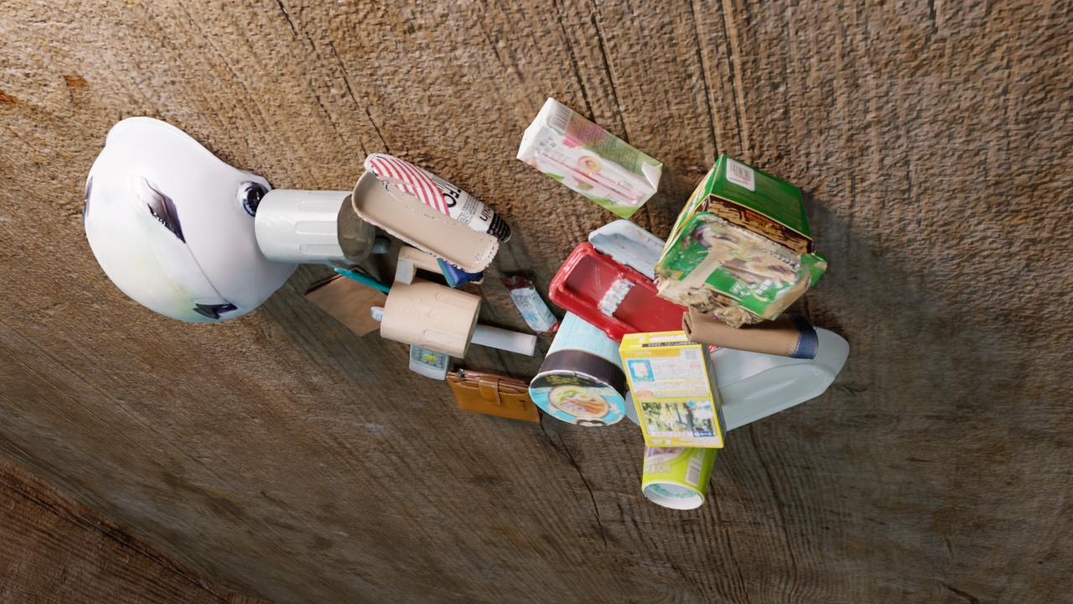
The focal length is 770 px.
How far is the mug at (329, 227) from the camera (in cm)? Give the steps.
Edge pixels: (258, 245), (387, 249)
True size ≈ 14.6 cm
Size in the image = sqrt((387 - 258)^2 + (249 - 245)^2) = 129 px
Depth = focal length * true size / size in the image = 770 * 14.6 / 129 = 87.1 cm
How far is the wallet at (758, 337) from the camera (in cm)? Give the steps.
Edge pixels: (682, 320), (817, 339)
True size ≈ 13.1 cm
Size in the image = sqrt((817 - 682)^2 + (339 - 320)^2) = 136 px
Depth = focal length * true size / size in the image = 770 * 13.1 / 136 = 74.2 cm
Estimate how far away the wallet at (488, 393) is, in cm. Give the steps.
Edge pixels: (451, 391), (537, 406)
True size ≈ 12.5 cm
Size in the image = sqrt((537 - 451)^2 + (406 - 391)^2) = 87 px
Depth = focal length * true size / size in the image = 770 * 12.5 / 87 = 110.6 cm
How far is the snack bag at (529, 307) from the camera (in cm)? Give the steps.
Edge pixels: (512, 275), (549, 332)
True size ≈ 8.0 cm
Size in the image = sqrt((549 - 512)^2 + (332 - 275)^2) = 68 px
Depth = focal length * true size / size in the image = 770 * 8.0 / 68 = 90.6 cm
